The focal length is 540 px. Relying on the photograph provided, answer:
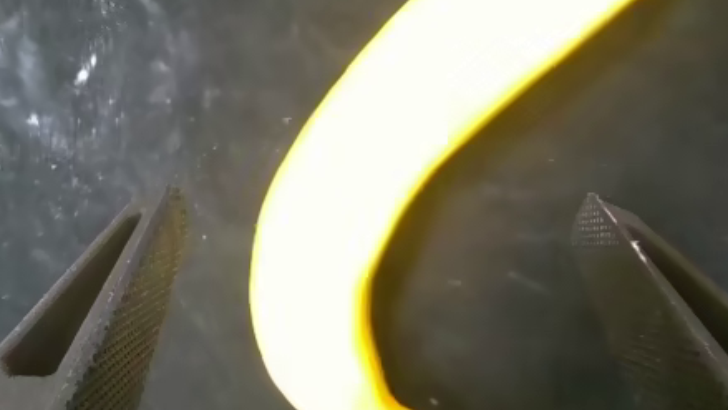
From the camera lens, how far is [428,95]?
0.13 m

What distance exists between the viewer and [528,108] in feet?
0.51

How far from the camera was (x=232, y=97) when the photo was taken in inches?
6.39

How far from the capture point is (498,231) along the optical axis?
165mm

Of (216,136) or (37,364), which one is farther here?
(216,136)

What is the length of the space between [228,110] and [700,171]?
0.448 feet

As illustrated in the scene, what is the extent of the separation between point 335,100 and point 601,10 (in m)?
0.06

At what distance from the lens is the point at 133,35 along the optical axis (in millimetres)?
160

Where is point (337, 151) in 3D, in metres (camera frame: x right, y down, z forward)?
(-0.007, -0.013, 0.137)

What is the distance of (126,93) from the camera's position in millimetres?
165

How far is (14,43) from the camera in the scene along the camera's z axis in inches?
6.47

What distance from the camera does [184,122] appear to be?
0.17m

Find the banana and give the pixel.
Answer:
(360, 214)

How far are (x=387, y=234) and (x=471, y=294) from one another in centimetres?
4.6

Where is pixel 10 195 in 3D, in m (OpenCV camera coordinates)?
(-0.122, -0.003, 0.179)

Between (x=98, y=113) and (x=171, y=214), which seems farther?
(x=98, y=113)

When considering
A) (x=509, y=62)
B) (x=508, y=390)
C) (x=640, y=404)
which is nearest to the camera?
(x=640, y=404)

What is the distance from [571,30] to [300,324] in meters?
0.10
